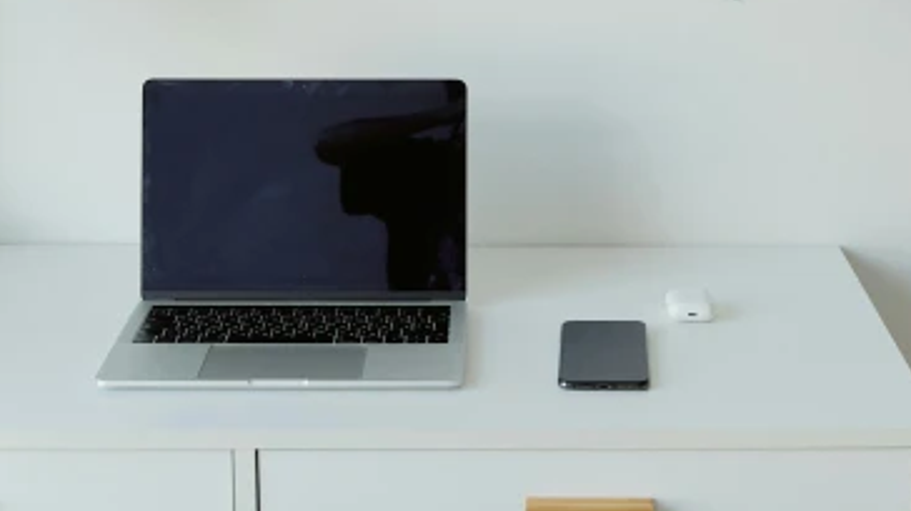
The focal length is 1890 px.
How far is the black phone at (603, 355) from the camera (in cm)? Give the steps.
Edges: (559, 355), (648, 355)
True size parallel to the image plane ≈ 8.2 cm
Apparent size = 648 - 559 = 89 px
Depth = focal length * true size / apparent size = 1890 * 8.2 / 89 = 174.1 cm
